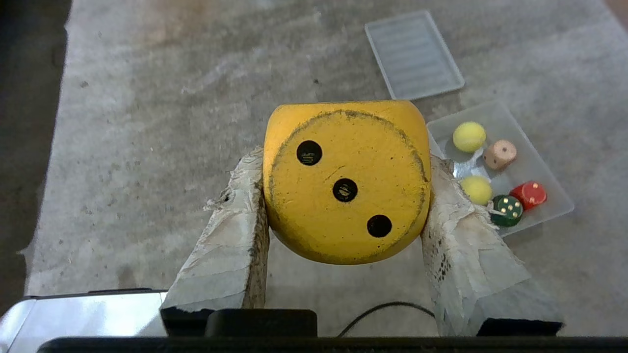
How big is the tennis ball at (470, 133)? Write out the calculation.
Real size ≈ 6.4 cm
Opposite edges: (462, 150), (476, 122)
Apparent size = √((476 − 462)² + (150 − 122)²) = 31 px
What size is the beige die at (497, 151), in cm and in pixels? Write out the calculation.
Real size ≈ 5.1 cm
Opposite edges: (492, 144), (508, 165)
Apparent size = √((508 − 492)² + (165 − 144)²) = 26 px
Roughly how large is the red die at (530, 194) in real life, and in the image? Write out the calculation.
Real size ≈ 5.3 cm
Opposite edges: (519, 200), (543, 187)
Apparent size = √((543 − 519)² + (200 − 187)²) = 27 px
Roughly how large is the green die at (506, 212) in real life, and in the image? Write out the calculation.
Real size ≈ 6.1 cm
Opposite edges: (504, 226), (509, 195)
Apparent size = √((509 − 504)² + (226 − 195)²) = 31 px
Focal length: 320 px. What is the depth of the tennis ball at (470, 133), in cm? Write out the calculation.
Depth = focal length × real size ÷ apparent size = 320 × 6.4 ÷ 31 = 66.1 cm
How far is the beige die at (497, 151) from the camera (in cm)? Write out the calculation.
Depth = focal length × real size ÷ apparent size = 320 × 5.1 ÷ 26 = 62.8 cm
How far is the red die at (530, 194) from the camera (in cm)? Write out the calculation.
Depth = focal length × real size ÷ apparent size = 320 × 5.3 ÷ 27 = 62.8 cm
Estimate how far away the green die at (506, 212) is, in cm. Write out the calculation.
Depth = focal length × real size ÷ apparent size = 320 × 6.1 ÷ 31 = 63.0 cm
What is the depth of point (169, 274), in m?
0.67
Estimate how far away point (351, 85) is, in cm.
79.8
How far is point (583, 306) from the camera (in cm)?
57.3
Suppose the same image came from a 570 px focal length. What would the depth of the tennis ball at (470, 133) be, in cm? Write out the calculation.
Depth = focal length × real size ÷ apparent size = 570 × 6.4 ÷ 31 = 117.7 cm
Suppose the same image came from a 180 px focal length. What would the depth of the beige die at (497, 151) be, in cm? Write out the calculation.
Depth = focal length × real size ÷ apparent size = 180 × 5.1 ÷ 26 = 35.3 cm
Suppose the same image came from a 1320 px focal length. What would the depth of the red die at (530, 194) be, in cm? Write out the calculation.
Depth = focal length × real size ÷ apparent size = 1320 × 5.3 ÷ 27 = 259.1 cm
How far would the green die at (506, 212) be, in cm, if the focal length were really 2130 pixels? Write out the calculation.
Depth = focal length × real size ÷ apparent size = 2130 × 6.1 ÷ 31 = 419.1 cm
